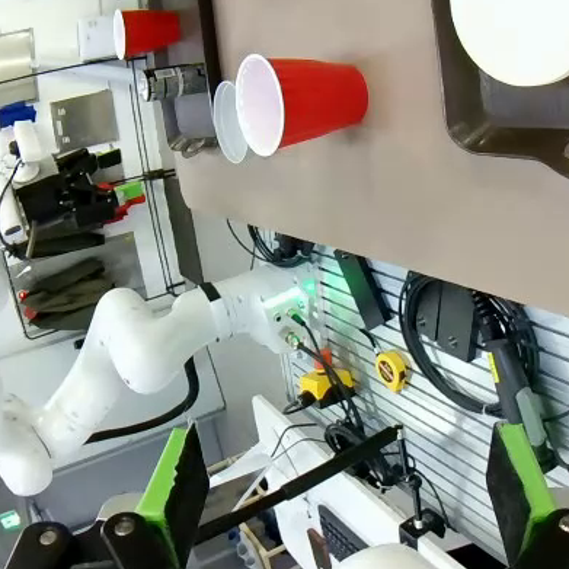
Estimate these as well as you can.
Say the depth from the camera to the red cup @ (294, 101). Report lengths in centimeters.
approximately 44.1 centimeters
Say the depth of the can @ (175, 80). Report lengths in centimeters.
approximately 86.1 centimeters
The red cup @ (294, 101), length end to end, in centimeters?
approximately 12.7 centimeters
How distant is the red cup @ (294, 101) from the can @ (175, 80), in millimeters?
approximately 534 millimeters
